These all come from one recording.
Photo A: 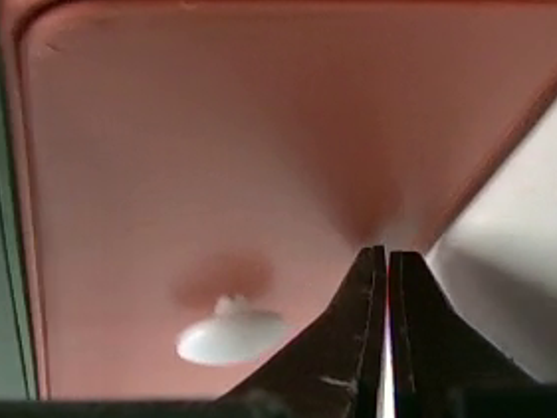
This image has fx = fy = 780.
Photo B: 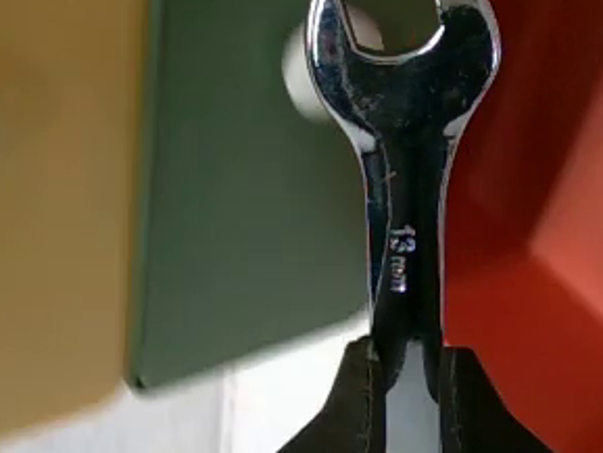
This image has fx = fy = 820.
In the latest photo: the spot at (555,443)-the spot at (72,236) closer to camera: the spot at (72,236)
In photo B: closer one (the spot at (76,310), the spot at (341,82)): the spot at (341,82)
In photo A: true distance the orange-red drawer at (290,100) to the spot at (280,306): 6.9 cm
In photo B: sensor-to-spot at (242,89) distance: 15.7 cm
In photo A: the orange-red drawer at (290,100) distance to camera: 9.8 cm
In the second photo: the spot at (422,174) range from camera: 12.2 cm
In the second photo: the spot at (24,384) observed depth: 16.8 cm
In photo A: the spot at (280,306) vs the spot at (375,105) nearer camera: the spot at (375,105)
